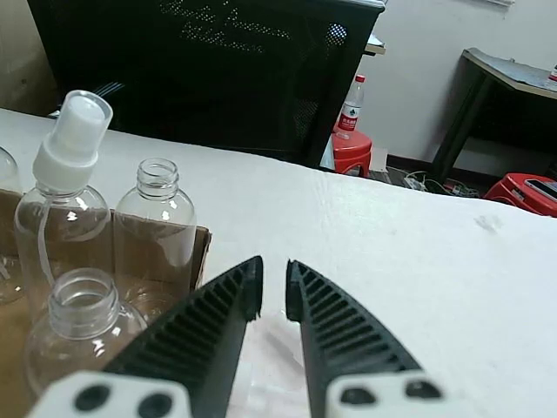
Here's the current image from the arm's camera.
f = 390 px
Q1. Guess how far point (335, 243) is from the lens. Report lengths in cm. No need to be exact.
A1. 37

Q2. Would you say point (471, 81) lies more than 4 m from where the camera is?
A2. No.

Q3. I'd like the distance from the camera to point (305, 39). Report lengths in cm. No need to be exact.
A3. 55

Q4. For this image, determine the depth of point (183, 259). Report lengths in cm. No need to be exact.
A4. 23

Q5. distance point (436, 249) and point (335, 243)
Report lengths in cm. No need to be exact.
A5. 11

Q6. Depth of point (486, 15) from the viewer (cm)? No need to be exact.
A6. 196

